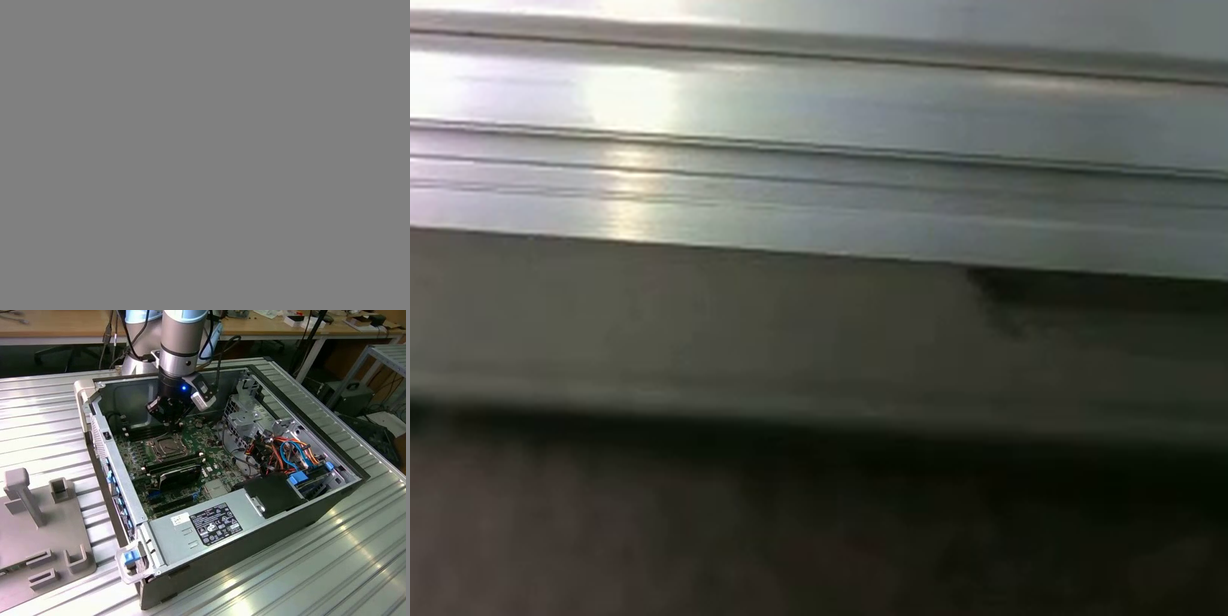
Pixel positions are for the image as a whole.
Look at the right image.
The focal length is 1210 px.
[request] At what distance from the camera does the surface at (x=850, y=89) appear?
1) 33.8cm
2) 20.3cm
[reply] 2
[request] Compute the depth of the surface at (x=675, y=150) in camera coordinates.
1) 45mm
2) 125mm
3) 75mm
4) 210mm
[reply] 4
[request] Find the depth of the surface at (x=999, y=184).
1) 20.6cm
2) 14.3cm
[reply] 1
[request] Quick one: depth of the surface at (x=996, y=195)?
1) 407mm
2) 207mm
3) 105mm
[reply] 2
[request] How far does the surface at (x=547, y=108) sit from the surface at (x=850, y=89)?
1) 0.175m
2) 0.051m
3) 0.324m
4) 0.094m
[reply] 2
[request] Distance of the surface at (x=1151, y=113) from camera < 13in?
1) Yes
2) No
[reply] 1
